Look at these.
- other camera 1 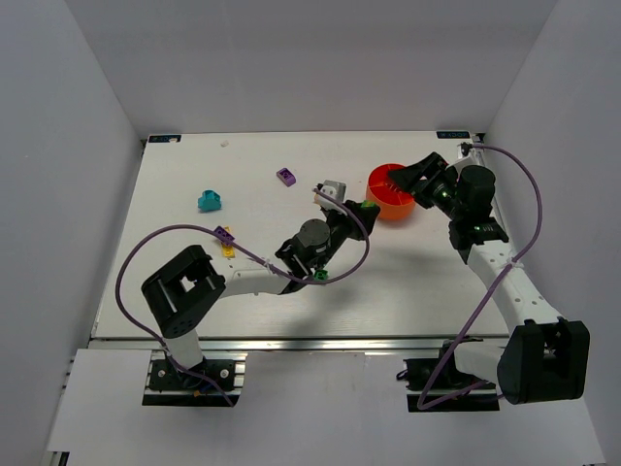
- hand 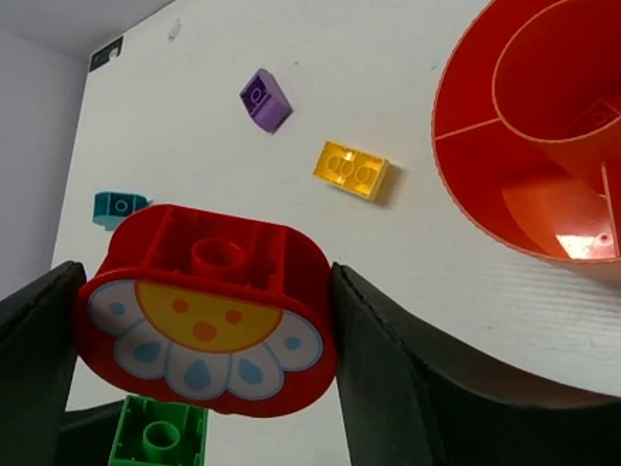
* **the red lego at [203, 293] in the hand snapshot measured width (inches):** 2.2
